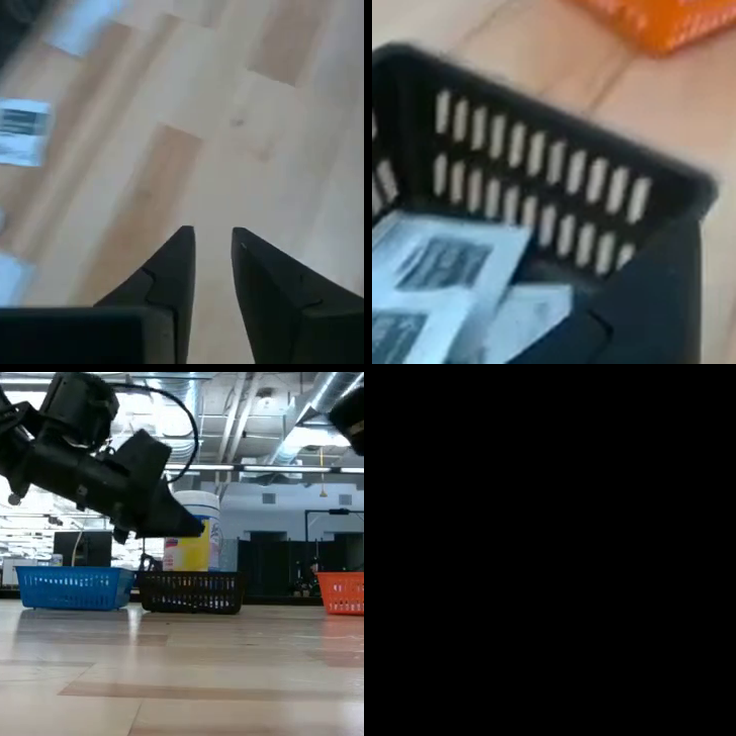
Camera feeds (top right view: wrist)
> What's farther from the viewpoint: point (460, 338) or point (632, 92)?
Point (632, 92)
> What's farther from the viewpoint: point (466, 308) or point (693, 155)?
Point (693, 155)
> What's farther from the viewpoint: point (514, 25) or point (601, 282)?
Point (514, 25)
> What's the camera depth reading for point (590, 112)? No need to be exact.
0.30 m
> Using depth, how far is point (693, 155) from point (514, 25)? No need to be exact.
0.12 m
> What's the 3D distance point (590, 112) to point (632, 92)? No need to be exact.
0.02 m
